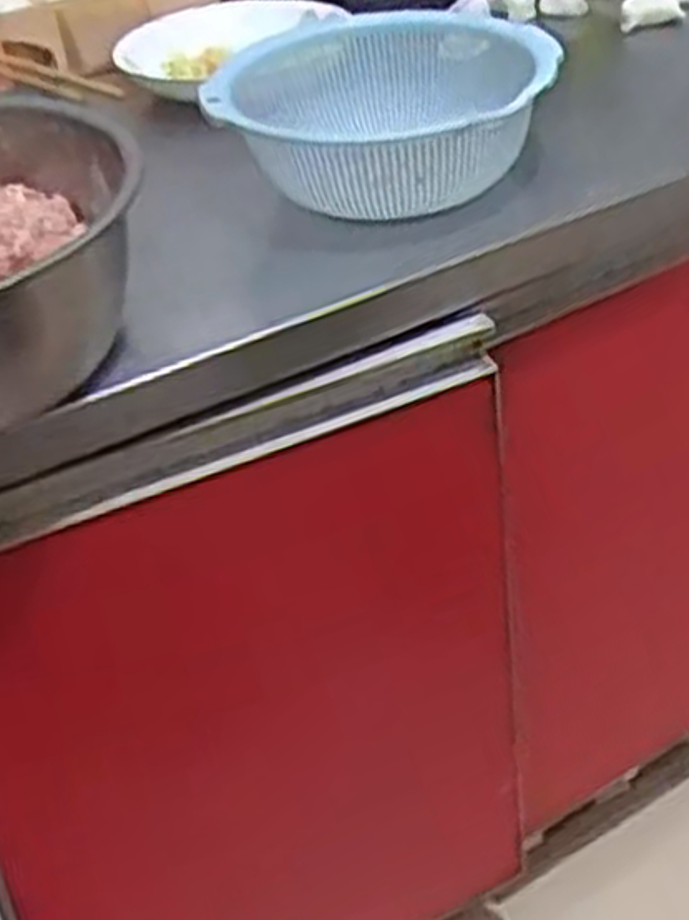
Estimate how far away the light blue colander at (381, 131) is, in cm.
85.5
